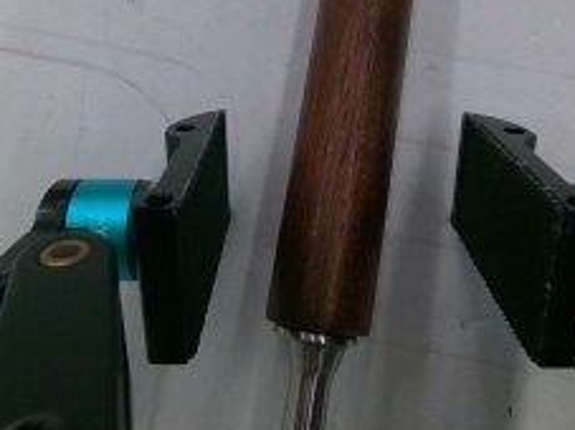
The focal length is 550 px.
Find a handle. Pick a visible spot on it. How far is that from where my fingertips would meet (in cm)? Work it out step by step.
Where the fingertips would meet: pixel (338, 170), depth ≈ 11.4 cm
Handle: pixel (353, 84), depth ≈ 8.5 cm
Forward = object depth - fingertip depth = 8.5 - 11.4 = -2.9 cm
Right of the fingertips ≈ 0.0 cm
Down from the fingertips ≈ -1.5 cm
Total distance = √(forward² + right² + down²) = √((-2.9)² + 0.0² + (-1.5)²) = 3.3 cm
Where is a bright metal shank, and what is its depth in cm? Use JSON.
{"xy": [310, 388], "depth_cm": 8.1}
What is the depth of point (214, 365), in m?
0.10
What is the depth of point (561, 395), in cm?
10.3
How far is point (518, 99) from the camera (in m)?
0.12
